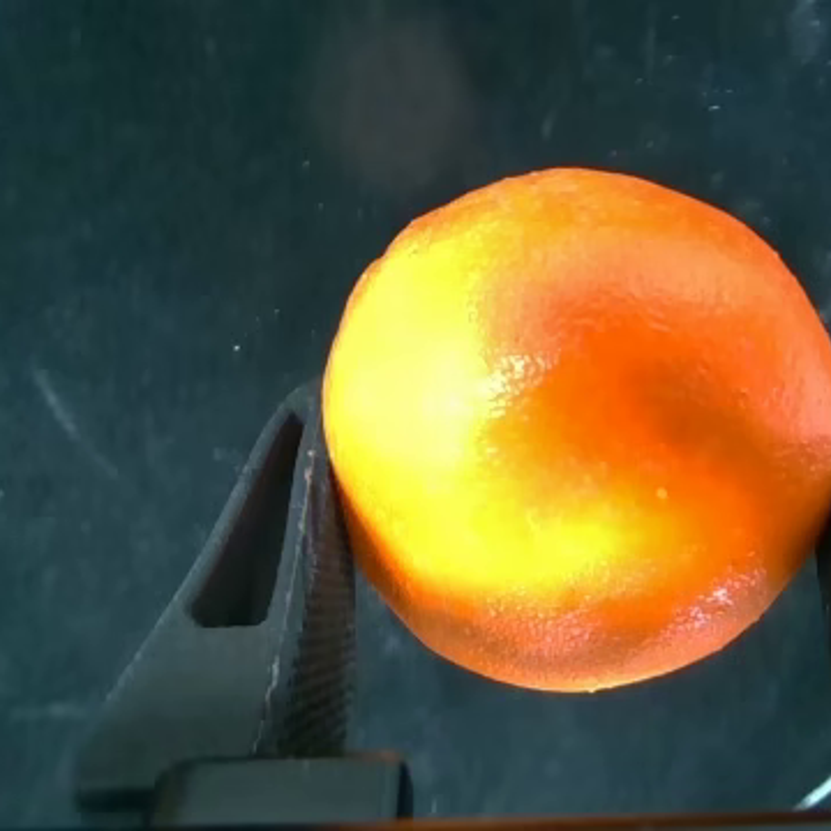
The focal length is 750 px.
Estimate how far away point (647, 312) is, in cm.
8.2
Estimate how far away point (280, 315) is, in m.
0.145
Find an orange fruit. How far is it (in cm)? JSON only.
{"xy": [587, 395], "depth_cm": 8.2}
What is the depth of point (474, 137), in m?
0.151
